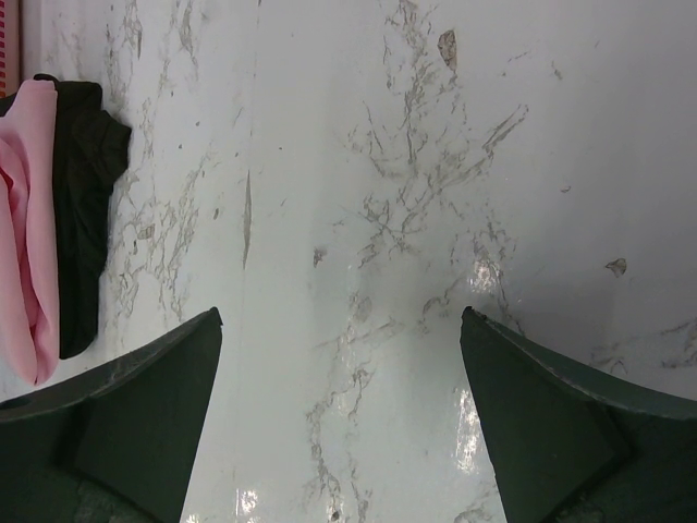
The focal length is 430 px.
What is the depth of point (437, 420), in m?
0.162
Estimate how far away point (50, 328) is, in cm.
32.9
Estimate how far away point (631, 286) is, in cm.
12.2
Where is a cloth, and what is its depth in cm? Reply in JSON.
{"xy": [29, 337], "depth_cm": 32.6}
